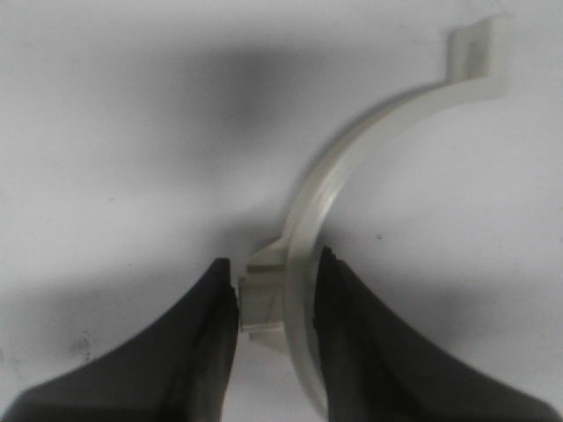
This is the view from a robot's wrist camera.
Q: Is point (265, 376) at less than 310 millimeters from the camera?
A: yes
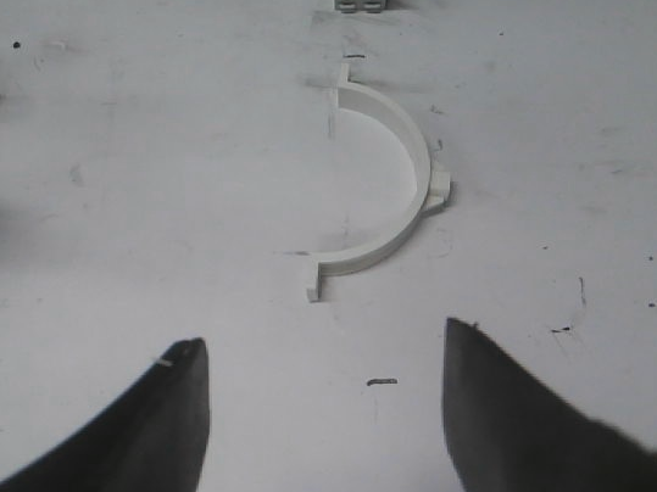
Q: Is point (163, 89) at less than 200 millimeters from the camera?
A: no
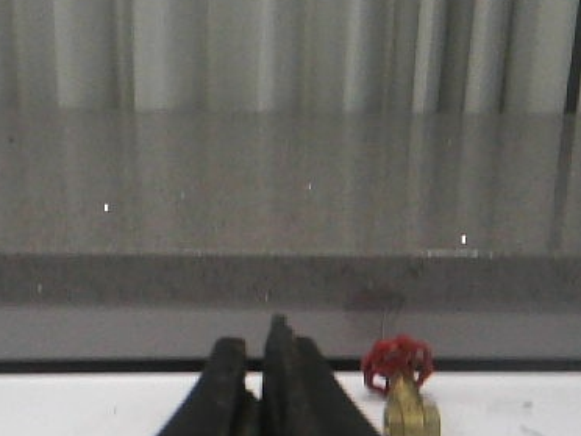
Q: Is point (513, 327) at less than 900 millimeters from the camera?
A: yes
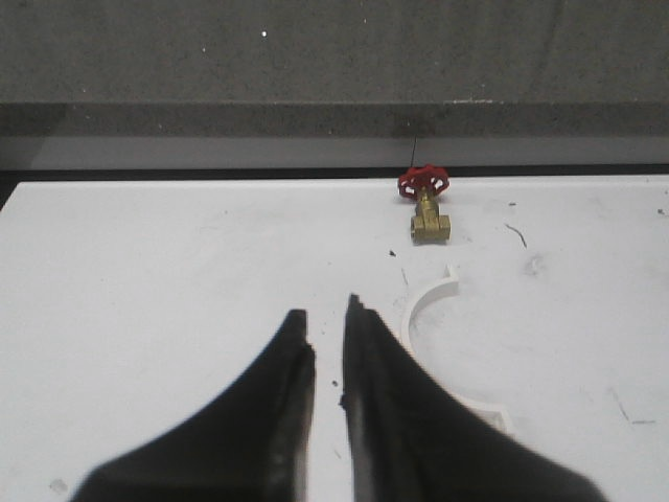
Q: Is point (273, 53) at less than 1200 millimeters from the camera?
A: yes
